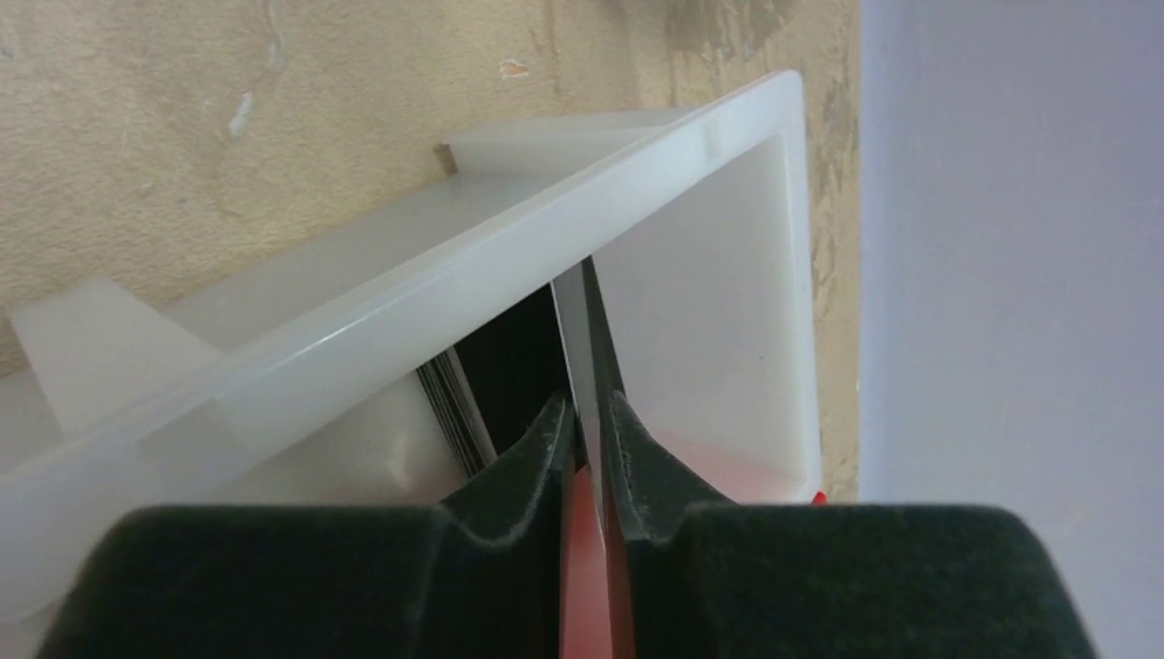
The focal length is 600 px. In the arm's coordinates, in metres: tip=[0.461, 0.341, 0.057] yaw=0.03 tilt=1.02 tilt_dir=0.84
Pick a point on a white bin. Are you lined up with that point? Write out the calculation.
White bin: at (412, 297)
Where the gripper would land, going straight down: (525, 381)
Gap right in the picture ~ -0.068 m
Gap up in the picture ~ 0.038 m
Picture right, in the arm's axes = (cos(yaw), sin(yaw)) = (cos(0.03), sin(0.03)) = (1.000, 0.030)
Picture up, in the arm's axes = (-sin(yaw), cos(yaw)) = (-0.030, 1.000)
Move = gap right * picture right + gap up * picture up = -0.068 * (1.000, 0.030) + 0.038 * (-0.030, 1.000) = (-0.069, 0.036) m
Target = tip + move = (0.461, 0.341) + (-0.069, 0.036) = (0.392, 0.377) m
Distance to move = sqrt((-0.069)**2 + 0.036**2) = 0.078 m
Lined up (within 0.02 m)? 0.078 >= 0.02, so no
